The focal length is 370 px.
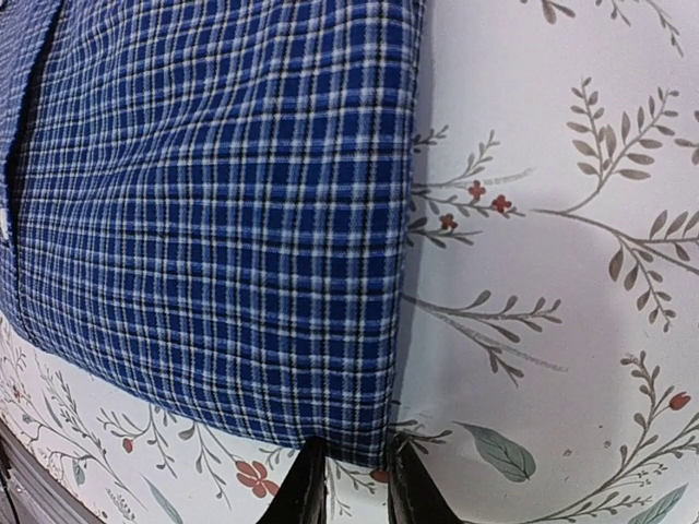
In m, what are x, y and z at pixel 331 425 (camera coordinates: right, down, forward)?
(-0.005, 0.043, 0.091)

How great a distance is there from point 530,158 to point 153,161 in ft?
0.325

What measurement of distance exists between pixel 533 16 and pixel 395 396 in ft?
0.340

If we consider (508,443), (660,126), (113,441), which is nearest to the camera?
(660,126)

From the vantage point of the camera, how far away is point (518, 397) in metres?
0.082

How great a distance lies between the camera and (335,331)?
8.8cm

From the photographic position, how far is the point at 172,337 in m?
0.097

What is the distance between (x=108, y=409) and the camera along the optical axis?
0.141 metres

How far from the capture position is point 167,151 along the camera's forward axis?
93 mm

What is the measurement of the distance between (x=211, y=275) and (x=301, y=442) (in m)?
0.052

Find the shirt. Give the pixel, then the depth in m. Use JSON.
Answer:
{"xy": [218, 197], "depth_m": 0.091}

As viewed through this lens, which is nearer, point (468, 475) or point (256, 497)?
point (468, 475)

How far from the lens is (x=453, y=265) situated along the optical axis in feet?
0.278

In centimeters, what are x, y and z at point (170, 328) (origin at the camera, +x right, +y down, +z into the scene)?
(-5.1, 1.9, 9.7)

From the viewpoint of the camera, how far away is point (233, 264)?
92 mm

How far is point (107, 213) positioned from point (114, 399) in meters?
0.093

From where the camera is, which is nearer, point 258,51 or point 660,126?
point 660,126

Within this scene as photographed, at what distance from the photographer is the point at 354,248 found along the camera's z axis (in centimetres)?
8.5
